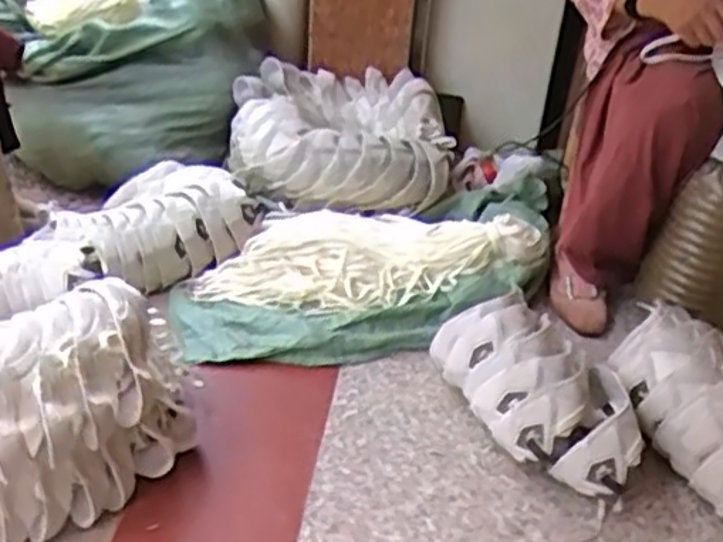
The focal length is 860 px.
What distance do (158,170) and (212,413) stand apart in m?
0.518

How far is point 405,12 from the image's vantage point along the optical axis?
159.1 cm

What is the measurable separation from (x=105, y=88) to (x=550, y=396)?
1.139m

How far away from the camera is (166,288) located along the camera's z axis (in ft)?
4.819

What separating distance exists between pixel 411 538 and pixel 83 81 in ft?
3.822

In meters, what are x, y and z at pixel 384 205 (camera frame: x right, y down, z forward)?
(0.040, -0.116, 1.515)

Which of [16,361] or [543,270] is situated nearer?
[16,361]

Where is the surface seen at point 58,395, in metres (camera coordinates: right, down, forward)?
(-0.351, 0.144, 1.003)

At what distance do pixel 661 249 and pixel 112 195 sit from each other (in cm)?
96.3

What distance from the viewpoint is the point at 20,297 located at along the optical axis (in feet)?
3.782

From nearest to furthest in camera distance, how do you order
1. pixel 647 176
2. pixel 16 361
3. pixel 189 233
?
pixel 16 361, pixel 647 176, pixel 189 233

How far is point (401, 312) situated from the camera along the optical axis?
1376 millimetres

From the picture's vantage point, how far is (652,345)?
1180 millimetres

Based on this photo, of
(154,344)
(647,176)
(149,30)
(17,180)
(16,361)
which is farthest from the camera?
(17,180)

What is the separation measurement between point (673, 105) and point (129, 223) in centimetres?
87.5

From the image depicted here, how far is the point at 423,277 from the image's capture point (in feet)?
4.668

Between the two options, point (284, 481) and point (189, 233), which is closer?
point (284, 481)

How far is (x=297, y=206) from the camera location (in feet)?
4.991

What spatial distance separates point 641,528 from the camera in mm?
1088

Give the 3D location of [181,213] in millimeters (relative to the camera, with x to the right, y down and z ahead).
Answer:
(-291, -93, 1397)

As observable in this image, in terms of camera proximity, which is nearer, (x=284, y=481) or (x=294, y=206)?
(x=284, y=481)

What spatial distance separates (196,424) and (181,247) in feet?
1.122

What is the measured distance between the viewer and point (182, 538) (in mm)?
1051
